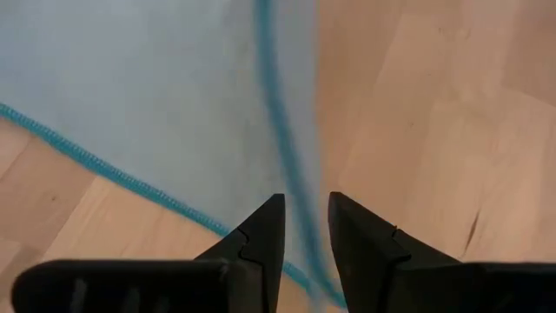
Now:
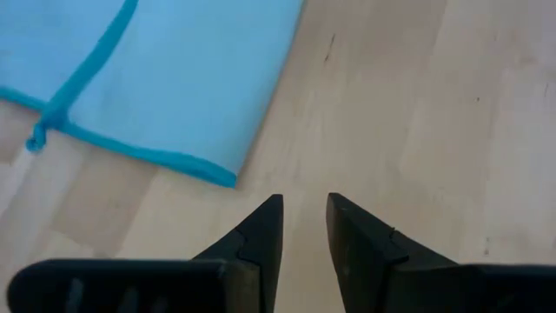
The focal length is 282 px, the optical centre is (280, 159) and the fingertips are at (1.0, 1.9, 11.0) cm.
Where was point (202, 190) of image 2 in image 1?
[138, 202]
